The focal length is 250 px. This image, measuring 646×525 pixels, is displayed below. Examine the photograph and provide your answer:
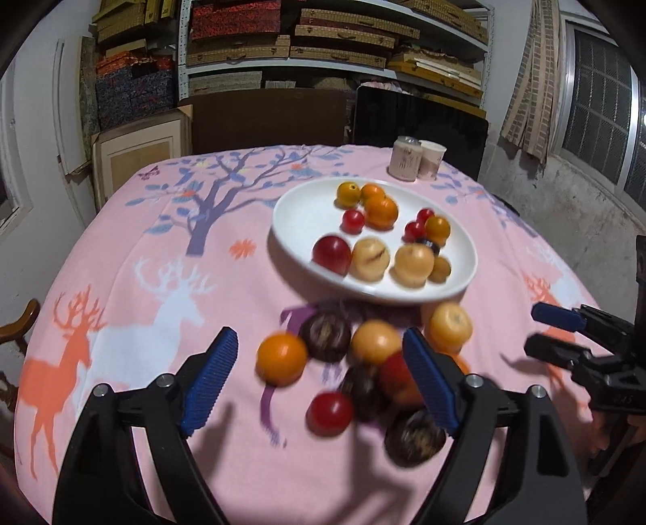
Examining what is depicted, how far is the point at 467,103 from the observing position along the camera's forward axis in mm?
1229

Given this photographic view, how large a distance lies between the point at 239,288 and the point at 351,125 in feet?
4.215

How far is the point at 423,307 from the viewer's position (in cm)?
23.8

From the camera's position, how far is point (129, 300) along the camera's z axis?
19.7cm

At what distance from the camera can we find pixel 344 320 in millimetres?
200

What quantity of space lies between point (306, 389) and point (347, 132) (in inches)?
54.50

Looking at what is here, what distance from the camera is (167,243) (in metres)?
0.278

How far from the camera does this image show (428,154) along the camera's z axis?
47.2 centimetres

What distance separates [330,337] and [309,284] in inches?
2.89

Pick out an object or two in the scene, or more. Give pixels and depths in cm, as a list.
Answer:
- white plate (291, 218): 29.9 cm
- round worktop (169, 242): 28.1 cm

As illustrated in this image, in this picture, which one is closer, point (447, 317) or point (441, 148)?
point (447, 317)

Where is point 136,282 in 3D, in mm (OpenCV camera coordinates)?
(-196, 18, 213)

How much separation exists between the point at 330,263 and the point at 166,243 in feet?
0.704

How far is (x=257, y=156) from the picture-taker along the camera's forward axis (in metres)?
0.521

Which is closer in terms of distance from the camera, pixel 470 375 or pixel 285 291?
pixel 470 375

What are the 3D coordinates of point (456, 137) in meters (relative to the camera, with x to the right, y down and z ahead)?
(0.879, -0.828, 1.268)

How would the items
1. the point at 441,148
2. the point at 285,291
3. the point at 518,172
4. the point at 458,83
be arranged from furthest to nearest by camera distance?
the point at 518,172 → the point at 458,83 → the point at 441,148 → the point at 285,291

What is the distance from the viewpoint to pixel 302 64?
966mm
